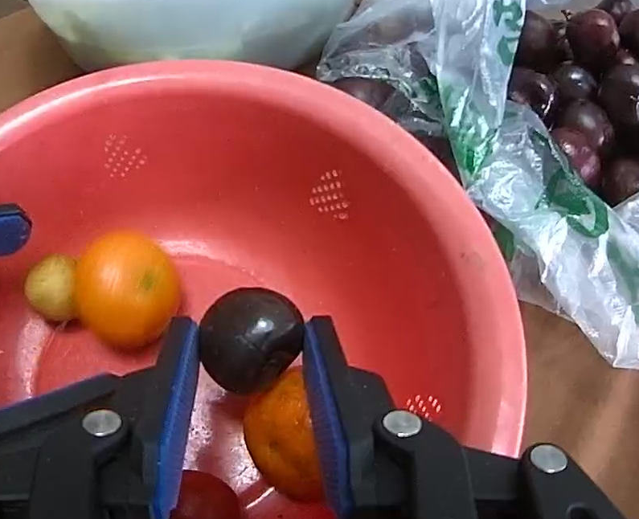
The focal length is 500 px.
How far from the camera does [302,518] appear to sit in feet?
0.436

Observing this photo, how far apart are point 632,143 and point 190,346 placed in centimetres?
19.2

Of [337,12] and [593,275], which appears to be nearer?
[593,275]

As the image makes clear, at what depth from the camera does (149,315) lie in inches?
5.97

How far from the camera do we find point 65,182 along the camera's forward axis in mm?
160

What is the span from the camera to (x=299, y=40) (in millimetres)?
209

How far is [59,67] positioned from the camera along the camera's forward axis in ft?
0.790

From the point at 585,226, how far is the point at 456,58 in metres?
0.068

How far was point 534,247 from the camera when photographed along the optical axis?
0.140 meters

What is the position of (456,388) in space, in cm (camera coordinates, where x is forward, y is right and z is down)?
(11.8, 3.5, 3.2)

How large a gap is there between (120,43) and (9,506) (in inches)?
7.18

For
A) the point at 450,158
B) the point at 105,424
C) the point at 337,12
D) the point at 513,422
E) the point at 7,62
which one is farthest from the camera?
the point at 7,62

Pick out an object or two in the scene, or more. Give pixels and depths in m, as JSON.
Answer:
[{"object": "red basin", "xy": [407, 164], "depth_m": 0.141}]

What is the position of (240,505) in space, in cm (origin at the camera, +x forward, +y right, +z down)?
(12.5, -2.0, 7.0)

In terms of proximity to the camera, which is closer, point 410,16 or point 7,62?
point 410,16

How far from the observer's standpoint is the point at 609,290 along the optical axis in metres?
0.141

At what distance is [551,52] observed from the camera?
20.8 centimetres

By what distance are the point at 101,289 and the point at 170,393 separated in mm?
71
